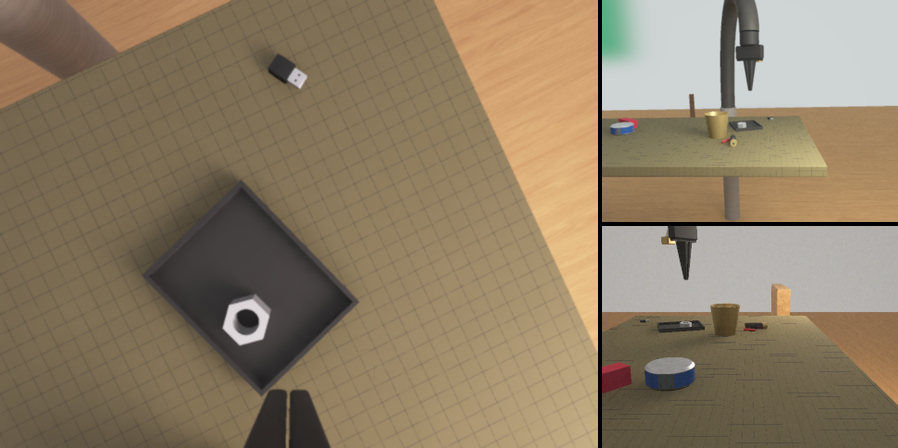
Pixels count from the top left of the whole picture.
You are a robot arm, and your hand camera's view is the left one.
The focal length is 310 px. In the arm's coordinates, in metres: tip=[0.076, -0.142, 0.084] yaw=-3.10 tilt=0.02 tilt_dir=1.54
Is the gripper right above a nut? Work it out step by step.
Nut: pixel (244, 331)
Spot straight below the gripper: (290, 296)
Error right in the image: about -0.036 m
Error up in the image: about -0.027 m
Image right, in the arm's axes = (cos(yaw), sin(yaw)) = (cos(-3.10), sin(-3.10)) = (-0.999, -0.042)
Image up, in the arm's axes = (-sin(yaw), cos(yaw)) = (0.042, -0.999)
Move = error right * image right + error up * image up = -0.036 * (-0.999, -0.042) + (-0.027) * (0.042, -0.999) = (0.035, 0.028) m
Target = tip + move = (0.076, -0.142) + (0.035, 0.028) = (0.111, -0.114) m
Length of the move = sqrt(0.035^2 + 0.028^2) = 0.045 m
Lined up (within 0.02 m)? 0.045 >= 0.02, so no
